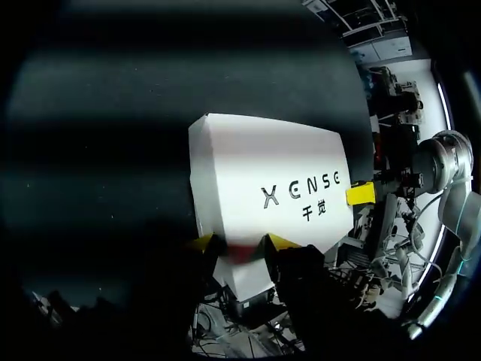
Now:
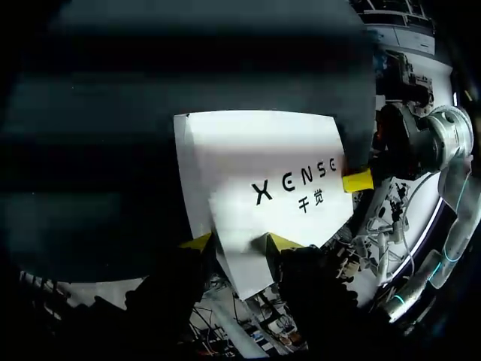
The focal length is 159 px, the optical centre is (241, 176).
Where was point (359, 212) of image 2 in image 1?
[372, 238]
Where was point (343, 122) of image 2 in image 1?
[346, 139]
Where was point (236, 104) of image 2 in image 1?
[246, 116]
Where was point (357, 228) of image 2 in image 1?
[373, 253]
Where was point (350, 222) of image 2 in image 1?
[365, 248]
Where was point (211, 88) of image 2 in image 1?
[222, 100]
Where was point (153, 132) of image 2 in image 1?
[165, 137]
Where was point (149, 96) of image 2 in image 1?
[163, 102]
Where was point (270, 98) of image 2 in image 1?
[277, 112]
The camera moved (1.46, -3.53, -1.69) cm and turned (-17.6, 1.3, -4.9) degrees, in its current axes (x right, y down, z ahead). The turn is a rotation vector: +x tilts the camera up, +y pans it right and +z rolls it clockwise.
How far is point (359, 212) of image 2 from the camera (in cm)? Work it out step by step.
In image 1: (372, 238)
Lens distortion: too large to triangulate
Depth ≈ 99.8 cm
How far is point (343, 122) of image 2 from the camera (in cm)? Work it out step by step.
In image 1: (346, 139)
Lens distortion: too large to triangulate
Depth ≈ 27.3 cm
